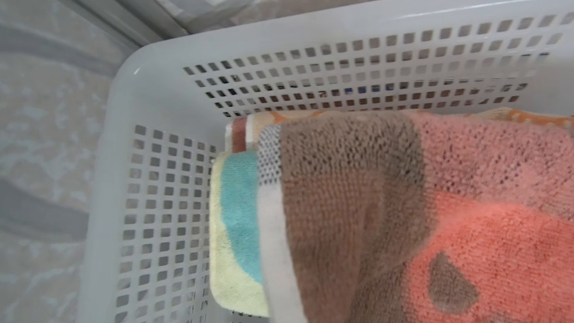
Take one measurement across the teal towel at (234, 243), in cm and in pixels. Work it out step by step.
True size ≈ 11.8 cm
Edge pixels: (228, 152), (240, 312)
Size in the image = √((240 - 228)² + (312 - 152)²) = 160 px
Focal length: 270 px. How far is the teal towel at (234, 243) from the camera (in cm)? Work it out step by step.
Depth = focal length · true size / size in the image = 270 · 11.8 / 160 = 19.9 cm
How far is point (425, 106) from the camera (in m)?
0.23
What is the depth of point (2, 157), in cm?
15.9
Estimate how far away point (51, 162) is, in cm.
18.2
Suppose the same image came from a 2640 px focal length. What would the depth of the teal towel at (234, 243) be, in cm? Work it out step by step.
Depth = focal length · true size / size in the image = 2640 · 11.8 / 160 = 194.7 cm
